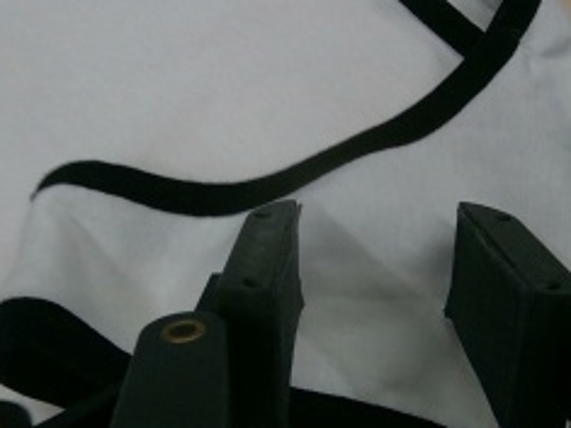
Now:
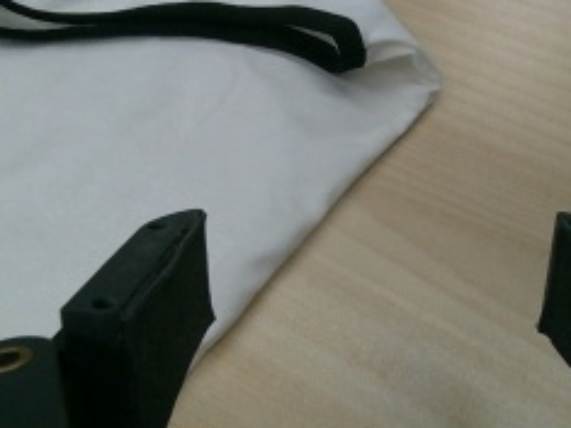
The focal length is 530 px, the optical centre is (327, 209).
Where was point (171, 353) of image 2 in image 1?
on the gripper
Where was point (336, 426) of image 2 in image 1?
out of view
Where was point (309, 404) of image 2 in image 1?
out of view
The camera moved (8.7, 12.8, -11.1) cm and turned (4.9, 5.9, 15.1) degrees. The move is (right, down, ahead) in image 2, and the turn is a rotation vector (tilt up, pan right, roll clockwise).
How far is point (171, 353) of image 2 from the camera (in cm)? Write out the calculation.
Same point in image 1: it moves with the camera, so can't triangulate
Depth ~ 7.8 cm
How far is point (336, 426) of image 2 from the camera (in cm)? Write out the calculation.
Same point in image 1: out of view, so can't triangulate
Depth ~ 14.1 cm
